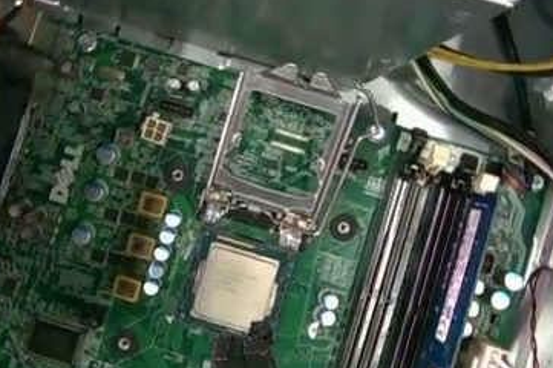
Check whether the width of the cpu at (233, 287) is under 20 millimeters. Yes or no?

no

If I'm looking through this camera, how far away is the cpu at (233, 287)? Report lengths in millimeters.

254 millimeters

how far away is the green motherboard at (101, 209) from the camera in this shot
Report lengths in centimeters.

26.3 centimeters

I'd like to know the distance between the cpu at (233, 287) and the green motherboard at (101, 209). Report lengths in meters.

0.065 meters

